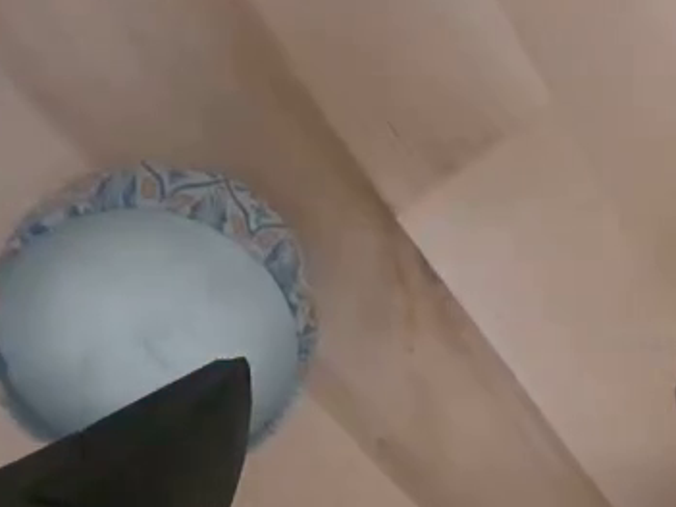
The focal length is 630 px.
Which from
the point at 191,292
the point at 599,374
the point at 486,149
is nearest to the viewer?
the point at 191,292

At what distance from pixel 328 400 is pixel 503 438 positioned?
2.01 inches

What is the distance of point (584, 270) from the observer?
0.502 ft

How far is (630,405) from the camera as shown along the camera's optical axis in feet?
0.547

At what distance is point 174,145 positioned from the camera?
0.140 meters

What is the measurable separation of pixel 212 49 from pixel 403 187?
0.050 m

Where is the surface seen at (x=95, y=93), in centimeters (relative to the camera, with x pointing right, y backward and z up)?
(-4.9, -13.6, 3.3)

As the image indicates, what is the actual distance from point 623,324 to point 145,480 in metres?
0.130

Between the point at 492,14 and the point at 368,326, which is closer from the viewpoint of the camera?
the point at 492,14

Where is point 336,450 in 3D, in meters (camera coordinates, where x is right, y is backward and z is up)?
(0.000, -0.168, -0.053)

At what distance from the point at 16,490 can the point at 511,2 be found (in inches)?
4.84

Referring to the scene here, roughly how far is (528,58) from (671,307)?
7.8 centimetres

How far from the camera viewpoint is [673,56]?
5.36 inches

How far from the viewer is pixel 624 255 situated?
152 mm

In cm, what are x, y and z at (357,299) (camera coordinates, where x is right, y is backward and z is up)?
(0.5, -15.4, -1.1)

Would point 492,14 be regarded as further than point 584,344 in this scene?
No

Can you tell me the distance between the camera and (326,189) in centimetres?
14.4

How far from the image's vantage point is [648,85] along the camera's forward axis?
138 millimetres

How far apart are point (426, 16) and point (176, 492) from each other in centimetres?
10.3

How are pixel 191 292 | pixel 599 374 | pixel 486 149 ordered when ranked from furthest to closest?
pixel 599 374 > pixel 486 149 > pixel 191 292

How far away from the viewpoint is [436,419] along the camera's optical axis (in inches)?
6.54

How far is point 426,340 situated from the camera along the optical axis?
15.8 centimetres

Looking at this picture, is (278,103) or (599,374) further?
(599,374)
